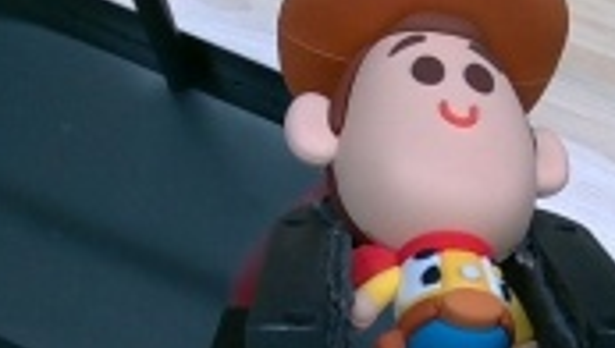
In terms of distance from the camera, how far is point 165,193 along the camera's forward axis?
338 mm

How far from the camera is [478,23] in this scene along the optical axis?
0.11 m

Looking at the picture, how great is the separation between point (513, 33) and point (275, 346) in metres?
0.06

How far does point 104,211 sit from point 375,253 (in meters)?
0.26

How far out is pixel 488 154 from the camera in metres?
0.09

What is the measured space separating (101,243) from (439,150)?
26.1 cm

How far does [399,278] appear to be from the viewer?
3.63 inches

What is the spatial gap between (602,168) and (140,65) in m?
0.21

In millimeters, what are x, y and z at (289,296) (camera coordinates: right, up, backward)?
(-2, -14, -84)

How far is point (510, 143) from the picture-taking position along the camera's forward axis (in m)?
0.10

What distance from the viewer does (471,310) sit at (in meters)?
0.08

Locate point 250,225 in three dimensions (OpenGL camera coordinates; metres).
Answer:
(-0.024, -0.023, -0.332)

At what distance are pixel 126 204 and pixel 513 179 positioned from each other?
26.3cm

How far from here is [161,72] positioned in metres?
0.34

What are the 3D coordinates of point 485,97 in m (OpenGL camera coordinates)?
(0.023, 0.010, -0.097)

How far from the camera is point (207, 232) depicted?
1.089ft

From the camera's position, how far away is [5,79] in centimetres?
35.5
